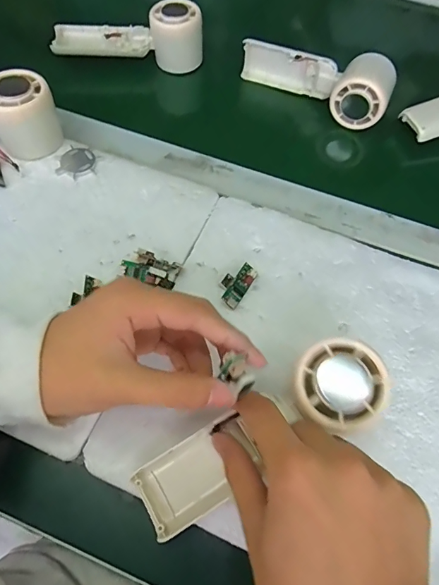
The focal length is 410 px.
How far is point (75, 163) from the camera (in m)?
0.379
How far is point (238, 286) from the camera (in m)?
0.320
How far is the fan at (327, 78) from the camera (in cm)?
44.4
